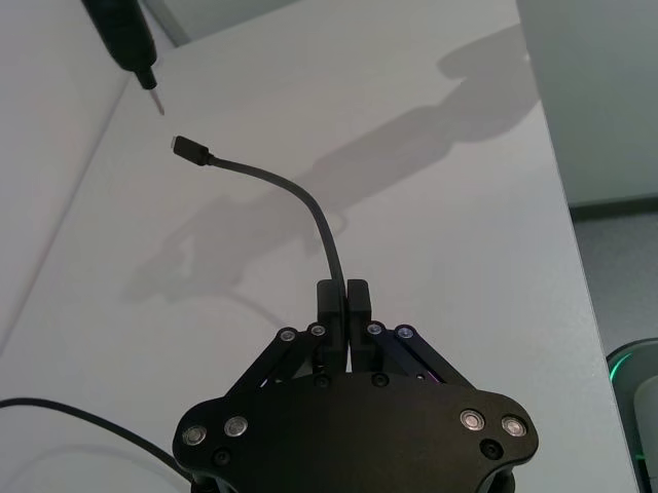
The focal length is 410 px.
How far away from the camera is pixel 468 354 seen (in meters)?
0.26

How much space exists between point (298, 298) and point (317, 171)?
13.9 centimetres

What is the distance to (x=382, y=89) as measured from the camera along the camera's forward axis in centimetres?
43.2

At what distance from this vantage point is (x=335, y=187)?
0.38m

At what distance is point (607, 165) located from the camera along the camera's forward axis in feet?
2.59

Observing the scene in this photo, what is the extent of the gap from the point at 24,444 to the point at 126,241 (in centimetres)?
20.5

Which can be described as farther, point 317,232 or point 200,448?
point 317,232

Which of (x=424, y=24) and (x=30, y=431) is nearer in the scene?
(x=30, y=431)

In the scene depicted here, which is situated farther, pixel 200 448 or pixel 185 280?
pixel 185 280

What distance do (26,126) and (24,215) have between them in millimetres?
115

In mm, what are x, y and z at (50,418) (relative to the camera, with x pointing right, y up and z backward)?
(-230, -141, -332)

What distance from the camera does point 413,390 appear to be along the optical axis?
116mm

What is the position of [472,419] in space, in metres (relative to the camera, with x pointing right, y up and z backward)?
(0.039, -0.046, -0.107)

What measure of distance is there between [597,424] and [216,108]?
1.717 ft

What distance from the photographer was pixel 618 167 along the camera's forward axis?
2.591ft

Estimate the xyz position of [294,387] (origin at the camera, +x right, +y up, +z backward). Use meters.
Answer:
(-0.010, -0.040, -0.117)

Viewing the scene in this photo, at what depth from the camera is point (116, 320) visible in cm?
37.6

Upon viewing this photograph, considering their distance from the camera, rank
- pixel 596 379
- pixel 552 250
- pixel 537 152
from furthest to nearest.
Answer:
pixel 537 152 → pixel 552 250 → pixel 596 379

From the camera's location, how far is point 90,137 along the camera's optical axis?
23.11 inches

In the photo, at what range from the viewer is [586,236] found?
0.87 metres

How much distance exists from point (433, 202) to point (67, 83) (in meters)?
0.55

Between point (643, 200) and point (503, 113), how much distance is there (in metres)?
0.71

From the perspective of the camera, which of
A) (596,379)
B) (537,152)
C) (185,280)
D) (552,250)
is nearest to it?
(596,379)
